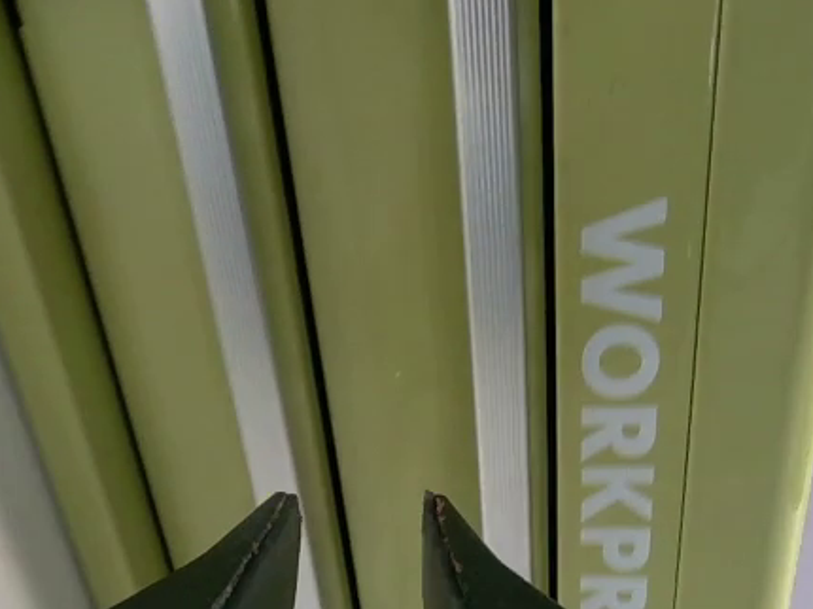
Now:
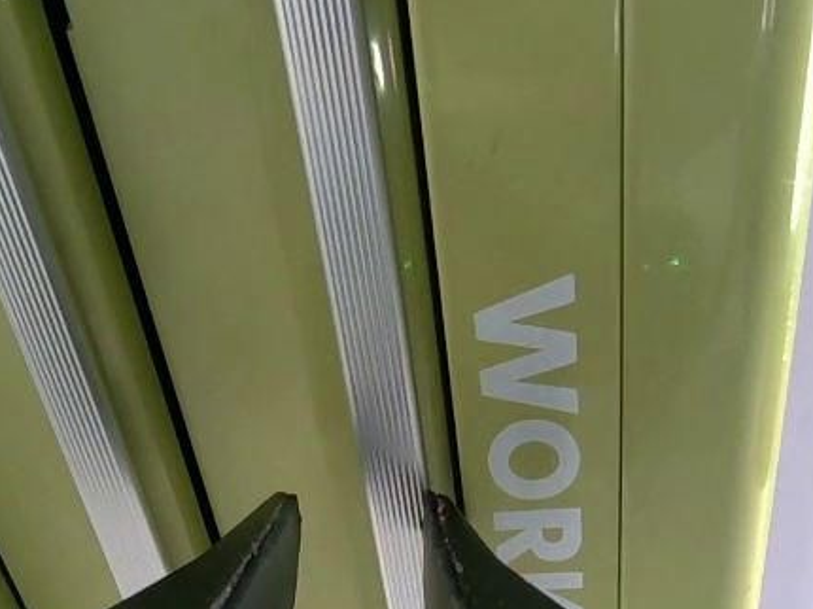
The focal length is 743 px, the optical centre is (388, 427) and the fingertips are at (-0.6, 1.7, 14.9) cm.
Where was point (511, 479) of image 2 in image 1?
[599, 378]
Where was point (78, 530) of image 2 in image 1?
[221, 434]
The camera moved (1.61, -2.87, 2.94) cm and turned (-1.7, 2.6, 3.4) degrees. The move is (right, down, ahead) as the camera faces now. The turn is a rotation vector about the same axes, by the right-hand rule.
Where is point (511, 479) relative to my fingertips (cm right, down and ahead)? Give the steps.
Match in image 1: (599, 378)
Lens distortion: small
With the camera's turn undone = (599, 378) rotated by (1.7, -2.6, -3.4) degrees = (560, 345)
Shift in y = 345 − 479 = -134 px
Pixels from centre = 345 − 427 = -82 px
Depth = (focal length × move down − pixels from centre × move ahead) ÷ shift = (743 × (-2.87) − (-82) × 2.94) ÷ (-134) = (-2132.41 − (-241.08)) ÷ (-134) = -1891.33 ÷ (-134) = 14.1 cm
Right of the camera = (x − centre x) × depth ÷ focal length = (511 − 388) × 14.1 ÷ 743 = 2.3 cm
Down from the camera = (y − centre y) × depth ÷ focal length = (479 − 427) × 14.1 ÷ 743 = 1.0 cm
Offset = (right, down, depth) − fingertips = (2.3, 1.0, 14.1) − (-0.6, 1.7, 14.9) = (2.9, -0.7, -0.8) cm
Between the fingers? maybe
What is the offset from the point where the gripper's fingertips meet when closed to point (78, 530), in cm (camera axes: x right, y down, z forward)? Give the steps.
Match in image 1: (221, 434)
Lens distortion: small
With the camera's turn undone = (221, 434) rotated by (1.7, -2.6, -3.4) degrees = (185, 423)
Shift in x = 185 − 78 = 107 px
Pixels from centre = 185 − 388 = -203 px
Depth = (focal length × move right − pixels from centre × move ahead) ÷ shift = (743 × 1.61 − (-203) × 2.94) ÷ 107 = (1196.23 − (-596.82)) ÷ 107 = 1793.05 ÷ 107 = 16.8 cm
Right of the camera = (x − centre x) × depth ÷ focal length = (78 − 388) × 16.8 ÷ 743 = -7.0 cm
Down from the camera = (y − centre y) × depth ÷ focal length = (530 − 427) × 16.8 ÷ 743 = 2.3 cm
Offset = (right, down, depth) − fingertips = (-7.0, 2.3, 16.8) − (-0.6, 1.7, 14.9) = (-6.4, 0.6, 1.9) cm
Between the fingers? no
